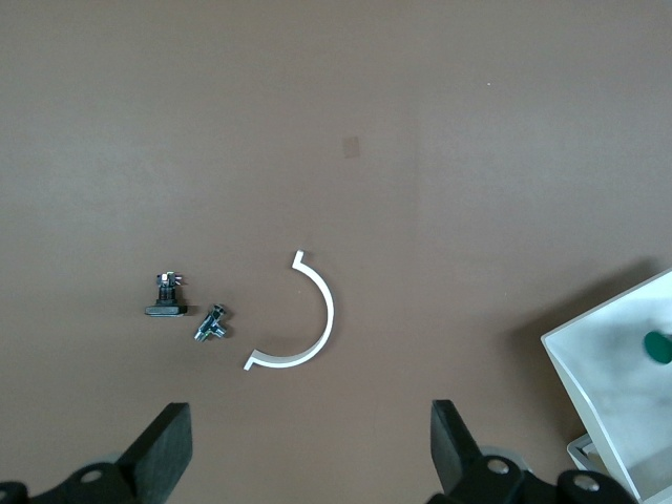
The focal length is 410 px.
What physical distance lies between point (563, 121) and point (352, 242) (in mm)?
347

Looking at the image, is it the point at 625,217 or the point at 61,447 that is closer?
the point at 625,217

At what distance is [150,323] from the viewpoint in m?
0.611

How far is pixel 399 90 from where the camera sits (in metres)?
0.573

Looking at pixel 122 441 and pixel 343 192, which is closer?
pixel 343 192

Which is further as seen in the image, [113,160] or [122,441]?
[122,441]

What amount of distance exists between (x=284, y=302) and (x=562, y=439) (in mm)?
480

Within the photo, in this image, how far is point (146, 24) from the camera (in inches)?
22.25

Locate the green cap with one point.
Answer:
(658, 348)

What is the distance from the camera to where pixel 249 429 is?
62.8cm

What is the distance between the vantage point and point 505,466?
10.3 cm

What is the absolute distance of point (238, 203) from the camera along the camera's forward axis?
0.591 meters

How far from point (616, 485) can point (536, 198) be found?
1.826 feet

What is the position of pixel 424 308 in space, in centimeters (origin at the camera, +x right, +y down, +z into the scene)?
(12.7, 7.7, 60.6)

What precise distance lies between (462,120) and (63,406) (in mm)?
741

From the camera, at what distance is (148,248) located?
23.58 inches

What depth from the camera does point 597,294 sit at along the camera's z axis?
0.603 m

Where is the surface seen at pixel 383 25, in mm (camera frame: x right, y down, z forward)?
(62, -322, 563)
